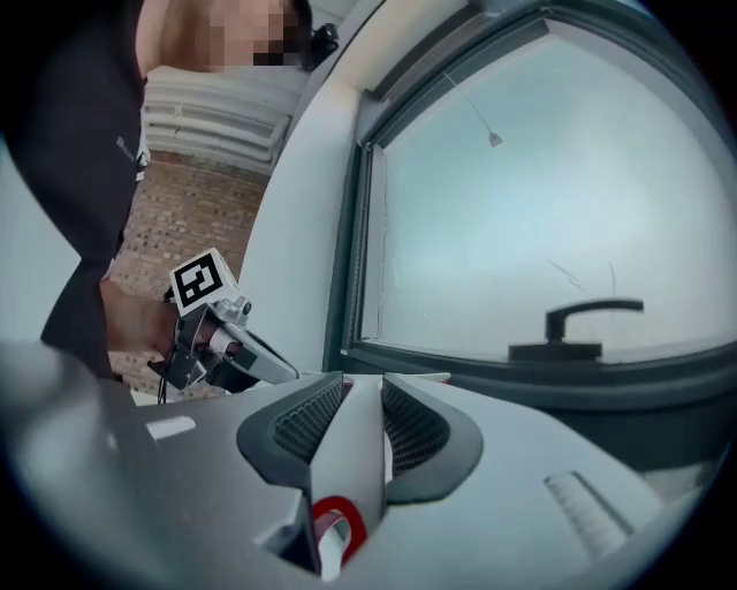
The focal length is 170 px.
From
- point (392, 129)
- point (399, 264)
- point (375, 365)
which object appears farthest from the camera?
point (392, 129)

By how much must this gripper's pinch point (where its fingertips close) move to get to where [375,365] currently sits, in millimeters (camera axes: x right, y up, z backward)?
(23, -95, -224)

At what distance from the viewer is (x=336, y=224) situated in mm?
565

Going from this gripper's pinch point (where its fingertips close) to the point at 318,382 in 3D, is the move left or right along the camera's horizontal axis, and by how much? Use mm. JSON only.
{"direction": "left", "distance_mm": 20}

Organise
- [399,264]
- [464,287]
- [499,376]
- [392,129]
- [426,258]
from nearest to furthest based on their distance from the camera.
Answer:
[499,376] → [464,287] → [426,258] → [399,264] → [392,129]

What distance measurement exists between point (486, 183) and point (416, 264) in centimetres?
23.3

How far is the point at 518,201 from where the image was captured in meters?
0.22

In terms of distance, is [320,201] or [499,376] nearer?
[499,376]

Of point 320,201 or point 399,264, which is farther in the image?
point 320,201

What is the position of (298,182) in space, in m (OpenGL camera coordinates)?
(-0.227, 0.357, -0.496)

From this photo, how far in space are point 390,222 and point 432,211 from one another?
0.16m

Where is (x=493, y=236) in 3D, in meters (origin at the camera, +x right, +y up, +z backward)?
(0.218, 0.095, -0.258)

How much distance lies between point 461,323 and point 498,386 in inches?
5.06

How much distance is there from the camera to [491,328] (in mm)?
232

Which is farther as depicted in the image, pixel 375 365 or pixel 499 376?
pixel 375 365

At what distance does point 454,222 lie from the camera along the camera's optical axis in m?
0.33

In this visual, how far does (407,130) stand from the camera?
53.1 cm

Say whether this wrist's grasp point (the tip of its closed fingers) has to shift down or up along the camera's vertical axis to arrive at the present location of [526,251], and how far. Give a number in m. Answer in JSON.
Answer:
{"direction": "up", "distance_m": 0.113}

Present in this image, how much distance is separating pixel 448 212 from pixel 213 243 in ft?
5.68

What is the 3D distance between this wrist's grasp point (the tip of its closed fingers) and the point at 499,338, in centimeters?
23.1

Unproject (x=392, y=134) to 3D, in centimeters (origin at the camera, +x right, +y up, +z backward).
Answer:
(9.2, 60.1, -52.8)

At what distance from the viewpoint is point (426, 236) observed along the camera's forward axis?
0.39 metres

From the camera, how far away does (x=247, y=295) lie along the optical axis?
1.222ft

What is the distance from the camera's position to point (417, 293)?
0.38 metres

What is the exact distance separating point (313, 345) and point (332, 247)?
11.97 inches

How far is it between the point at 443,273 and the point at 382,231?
0.912 feet

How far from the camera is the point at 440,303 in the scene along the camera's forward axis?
0.32m
